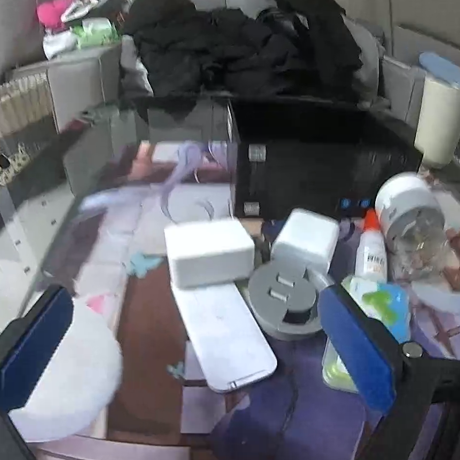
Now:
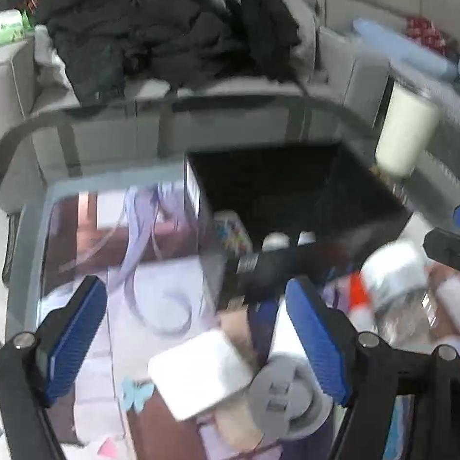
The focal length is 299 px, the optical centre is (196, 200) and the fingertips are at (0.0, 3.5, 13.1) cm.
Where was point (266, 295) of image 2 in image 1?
[280, 215]
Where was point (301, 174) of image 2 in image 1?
[332, 135]
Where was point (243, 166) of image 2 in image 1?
[278, 117]
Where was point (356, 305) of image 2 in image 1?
[368, 229]
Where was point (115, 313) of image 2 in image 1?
[148, 210]
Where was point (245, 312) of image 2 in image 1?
[261, 224]
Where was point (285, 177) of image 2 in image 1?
[317, 135]
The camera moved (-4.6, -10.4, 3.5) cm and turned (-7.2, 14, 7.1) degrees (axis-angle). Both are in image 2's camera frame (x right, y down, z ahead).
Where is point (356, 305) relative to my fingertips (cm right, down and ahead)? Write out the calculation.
Match in image 1: (368, 229)
Lens distortion: too large to triangulate
Estimated depth: about 20.5 cm
Right of the camera: about 12.9 cm
Down from the camera: about 8.4 cm
Offset = (right, down, depth) - fingertips = (12.9, 8.4, 20.5) - (0.0, 3.5, 13.1) = (12.9, 4.9, 7.4) cm
If I closed now, would that point be between the fingertips? no
